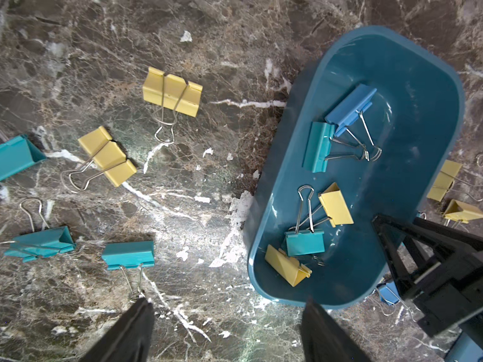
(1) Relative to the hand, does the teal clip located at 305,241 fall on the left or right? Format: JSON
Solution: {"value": "right"}
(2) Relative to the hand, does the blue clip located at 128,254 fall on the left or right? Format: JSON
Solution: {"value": "left"}
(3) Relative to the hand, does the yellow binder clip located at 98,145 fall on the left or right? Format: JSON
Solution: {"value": "left"}
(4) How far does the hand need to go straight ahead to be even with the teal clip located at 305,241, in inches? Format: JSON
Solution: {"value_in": 5.7}
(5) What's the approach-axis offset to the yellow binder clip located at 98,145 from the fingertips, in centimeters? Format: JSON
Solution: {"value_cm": 12.9}
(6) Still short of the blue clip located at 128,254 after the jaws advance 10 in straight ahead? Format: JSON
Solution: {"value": false}
